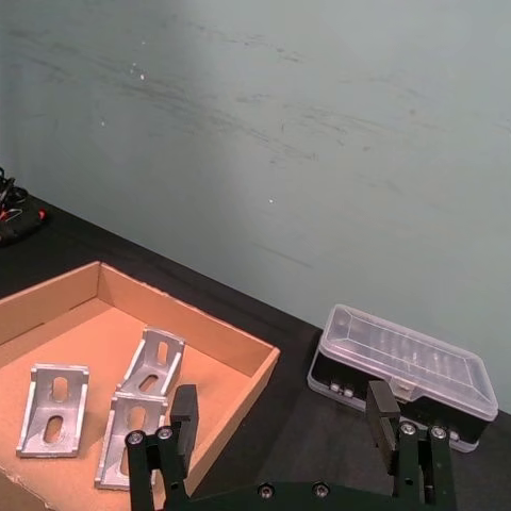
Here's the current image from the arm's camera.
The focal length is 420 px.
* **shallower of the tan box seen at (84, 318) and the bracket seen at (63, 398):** bracket
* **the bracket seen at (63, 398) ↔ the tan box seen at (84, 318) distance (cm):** 10
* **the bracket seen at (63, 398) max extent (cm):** 6
